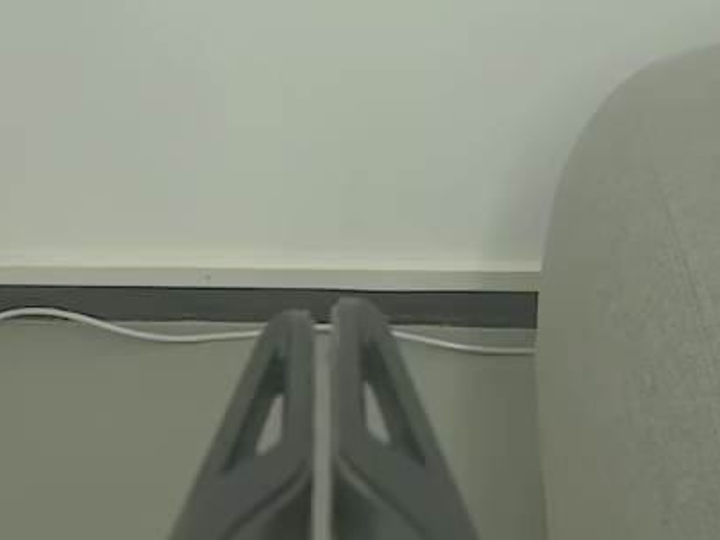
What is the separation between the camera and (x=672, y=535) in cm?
29.9

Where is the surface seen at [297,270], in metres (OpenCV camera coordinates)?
(-0.063, 0.000, 0.854)

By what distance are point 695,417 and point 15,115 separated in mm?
659

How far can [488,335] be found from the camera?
33.92 inches

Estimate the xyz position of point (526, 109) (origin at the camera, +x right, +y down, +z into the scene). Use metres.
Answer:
(0.135, -0.133, 0.732)

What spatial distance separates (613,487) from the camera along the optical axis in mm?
354

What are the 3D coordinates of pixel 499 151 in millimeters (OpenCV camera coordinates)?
(117, -103, 759)

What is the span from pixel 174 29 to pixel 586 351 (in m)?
0.45

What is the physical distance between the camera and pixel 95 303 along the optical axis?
0.89m

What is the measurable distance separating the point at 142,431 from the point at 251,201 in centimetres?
23.2

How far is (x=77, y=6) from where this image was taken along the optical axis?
27.69 inches

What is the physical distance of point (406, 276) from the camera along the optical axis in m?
0.84

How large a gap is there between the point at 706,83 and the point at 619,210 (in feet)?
0.32

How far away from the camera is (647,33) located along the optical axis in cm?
68.0

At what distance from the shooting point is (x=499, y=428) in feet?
2.53

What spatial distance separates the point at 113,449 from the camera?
77.0 centimetres

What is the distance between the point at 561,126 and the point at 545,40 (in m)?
0.08
